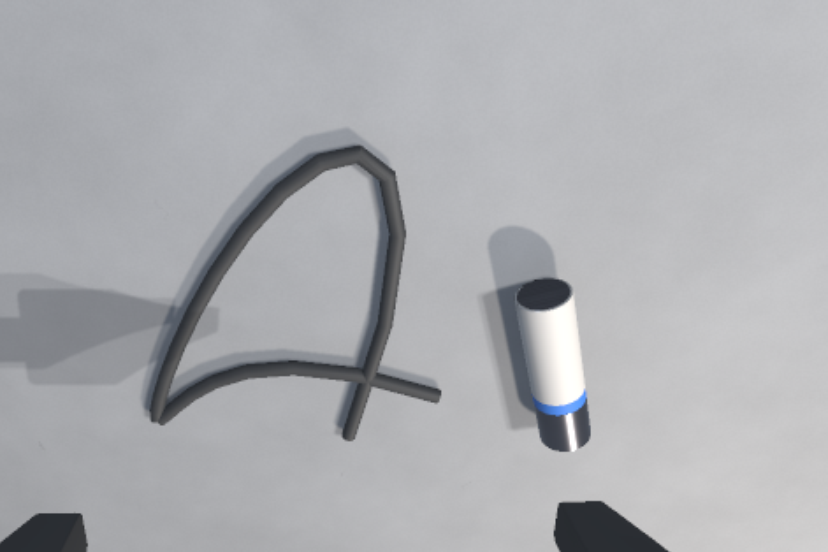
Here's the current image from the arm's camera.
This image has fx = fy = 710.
the battery sideways correction ... Right 7.7 centimeters
the battery z-depth ... 23.1 centimeters
